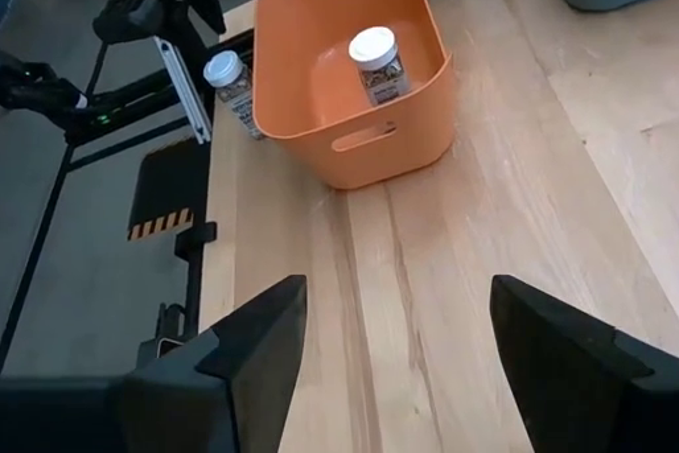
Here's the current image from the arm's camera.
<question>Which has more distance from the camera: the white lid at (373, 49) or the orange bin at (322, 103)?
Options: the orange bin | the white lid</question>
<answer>the orange bin</answer>
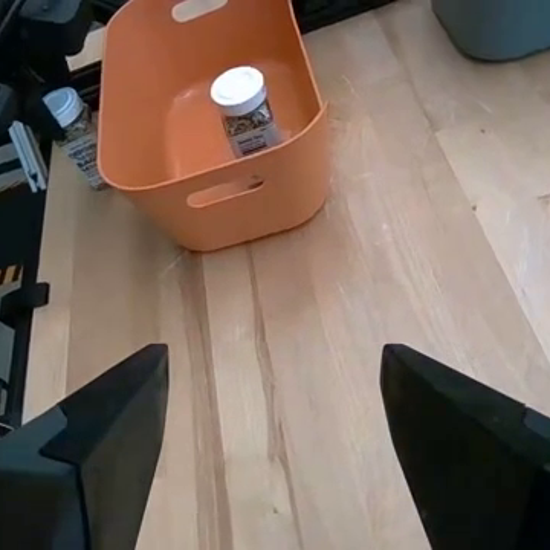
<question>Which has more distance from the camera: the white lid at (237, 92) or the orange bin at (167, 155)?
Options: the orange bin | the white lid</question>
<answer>the orange bin</answer>
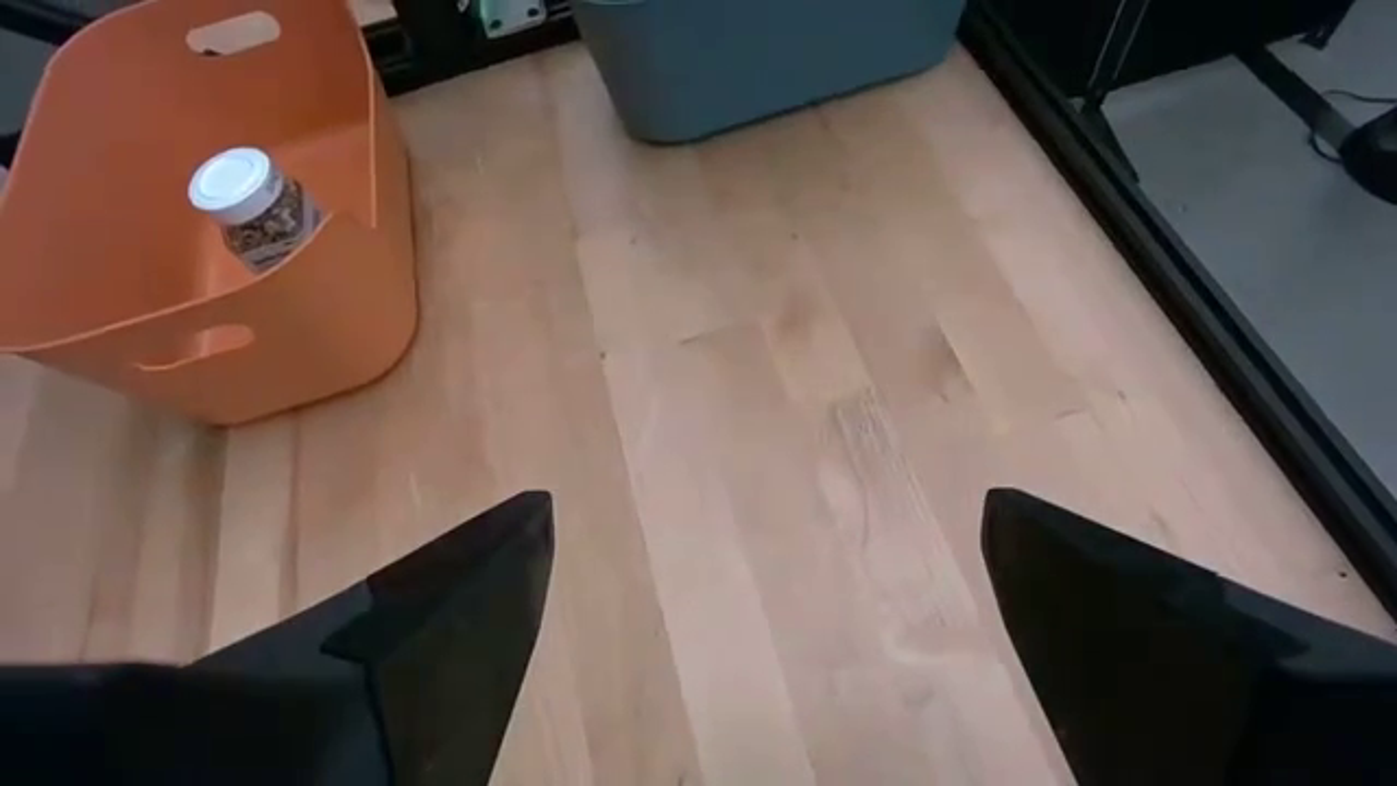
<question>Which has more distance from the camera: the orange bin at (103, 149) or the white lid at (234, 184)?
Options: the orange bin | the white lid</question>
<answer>the orange bin</answer>
